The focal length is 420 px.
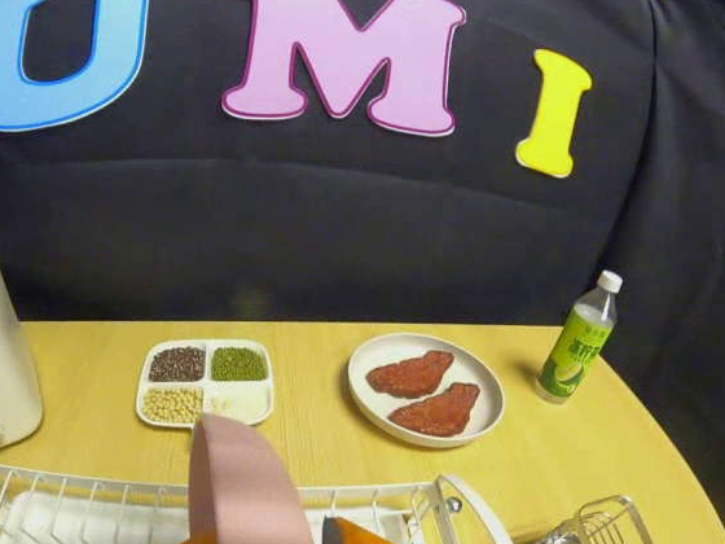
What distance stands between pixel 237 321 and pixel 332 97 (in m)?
0.41

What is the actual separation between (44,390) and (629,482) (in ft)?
2.47

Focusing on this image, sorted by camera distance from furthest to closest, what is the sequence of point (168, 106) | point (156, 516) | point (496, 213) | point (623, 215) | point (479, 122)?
point (623, 215) > point (496, 213) > point (479, 122) > point (168, 106) > point (156, 516)

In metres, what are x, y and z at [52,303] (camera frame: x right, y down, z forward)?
(-0.459, 0.033, 0.512)

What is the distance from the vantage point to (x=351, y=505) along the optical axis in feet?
1.07

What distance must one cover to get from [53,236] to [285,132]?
14.06 inches

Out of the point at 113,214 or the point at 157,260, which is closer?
the point at 113,214

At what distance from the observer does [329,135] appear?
56.3 centimetres

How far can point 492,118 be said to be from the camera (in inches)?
25.30

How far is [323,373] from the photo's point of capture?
0.52 meters

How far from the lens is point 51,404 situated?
0.36 meters

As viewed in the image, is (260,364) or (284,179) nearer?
(260,364)

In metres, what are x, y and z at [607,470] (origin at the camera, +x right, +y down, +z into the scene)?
(0.332, 0.262, 0.421)

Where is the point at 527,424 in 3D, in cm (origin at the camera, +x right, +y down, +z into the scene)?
(22.3, 21.1, 49.0)

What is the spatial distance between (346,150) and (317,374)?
0.35 meters

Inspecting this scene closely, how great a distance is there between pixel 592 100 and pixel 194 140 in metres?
0.75

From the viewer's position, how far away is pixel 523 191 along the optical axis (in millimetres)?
736

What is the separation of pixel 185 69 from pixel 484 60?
446mm

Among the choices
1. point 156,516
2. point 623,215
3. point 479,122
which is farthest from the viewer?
point 623,215

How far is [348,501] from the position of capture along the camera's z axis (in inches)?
13.01

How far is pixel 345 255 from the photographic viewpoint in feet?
2.16

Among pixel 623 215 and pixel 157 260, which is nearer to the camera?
pixel 157 260

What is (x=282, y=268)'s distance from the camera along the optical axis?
0.63m
